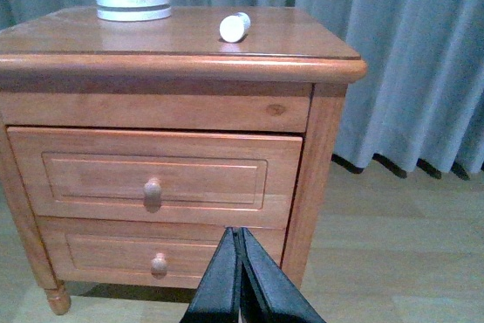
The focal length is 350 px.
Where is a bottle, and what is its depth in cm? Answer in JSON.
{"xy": [235, 27], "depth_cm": 40.7}
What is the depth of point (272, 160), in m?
0.436
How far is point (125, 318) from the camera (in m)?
0.657
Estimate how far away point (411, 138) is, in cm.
100.9
